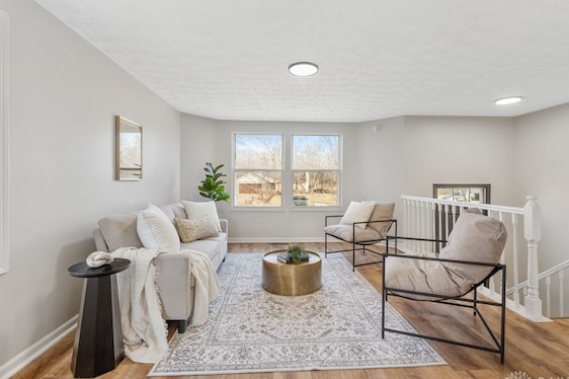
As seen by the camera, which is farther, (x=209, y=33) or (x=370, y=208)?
(x=370, y=208)

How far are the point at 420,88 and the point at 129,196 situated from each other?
12.0 ft

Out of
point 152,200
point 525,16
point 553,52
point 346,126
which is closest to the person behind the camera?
point 525,16

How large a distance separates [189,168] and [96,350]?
365 cm

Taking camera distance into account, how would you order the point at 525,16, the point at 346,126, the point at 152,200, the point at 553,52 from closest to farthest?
the point at 525,16, the point at 553,52, the point at 152,200, the point at 346,126

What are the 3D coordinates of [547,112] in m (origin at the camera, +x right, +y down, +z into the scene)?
(4.11, -1.20, 4.24)

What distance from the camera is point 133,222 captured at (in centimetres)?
259

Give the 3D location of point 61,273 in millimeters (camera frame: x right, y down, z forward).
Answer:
(-1679, 627, 2179)

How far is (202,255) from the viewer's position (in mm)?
2420

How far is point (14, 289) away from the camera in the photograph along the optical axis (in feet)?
5.92

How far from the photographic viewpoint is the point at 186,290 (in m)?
2.14

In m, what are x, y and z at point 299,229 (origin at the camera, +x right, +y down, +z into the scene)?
(0.30, 0.77, 5.47)

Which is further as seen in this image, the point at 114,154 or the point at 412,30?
the point at 114,154

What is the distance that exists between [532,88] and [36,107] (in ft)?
16.2

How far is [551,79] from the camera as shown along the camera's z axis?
3.01m

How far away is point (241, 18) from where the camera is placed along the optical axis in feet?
6.39

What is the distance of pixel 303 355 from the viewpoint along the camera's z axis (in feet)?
6.37

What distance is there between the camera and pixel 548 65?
8.67 feet

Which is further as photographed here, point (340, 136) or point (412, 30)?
point (340, 136)

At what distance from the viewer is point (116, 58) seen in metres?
2.72

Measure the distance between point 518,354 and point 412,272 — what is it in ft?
2.77

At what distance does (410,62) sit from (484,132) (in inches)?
127

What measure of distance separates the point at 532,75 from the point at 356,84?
1.83m
